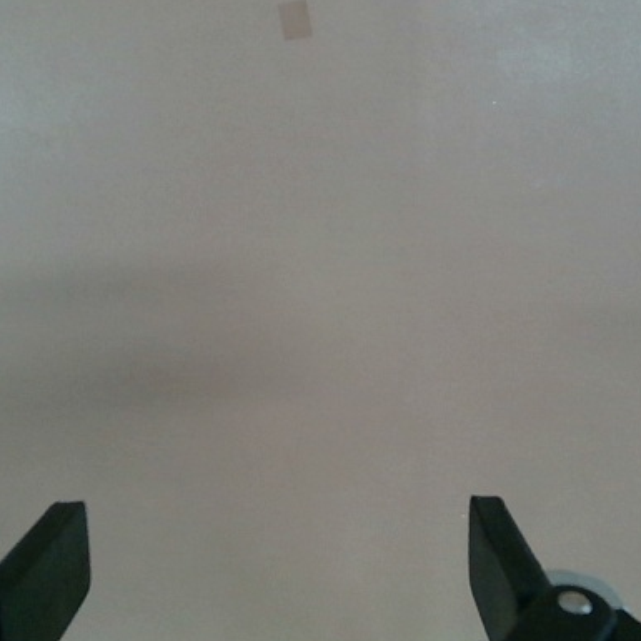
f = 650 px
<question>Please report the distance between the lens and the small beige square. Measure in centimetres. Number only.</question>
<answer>51.8</answer>
